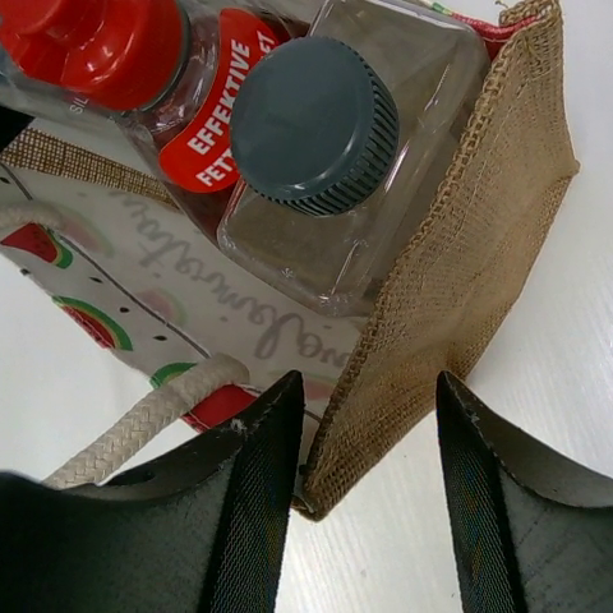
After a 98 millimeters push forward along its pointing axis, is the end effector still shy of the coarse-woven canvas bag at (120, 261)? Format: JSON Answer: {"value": false}
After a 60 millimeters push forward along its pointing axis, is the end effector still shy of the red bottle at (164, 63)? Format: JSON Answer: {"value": false}
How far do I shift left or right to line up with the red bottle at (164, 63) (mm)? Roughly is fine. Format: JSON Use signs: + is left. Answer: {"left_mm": 43}
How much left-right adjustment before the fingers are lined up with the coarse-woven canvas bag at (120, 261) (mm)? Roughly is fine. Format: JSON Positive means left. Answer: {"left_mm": 107}
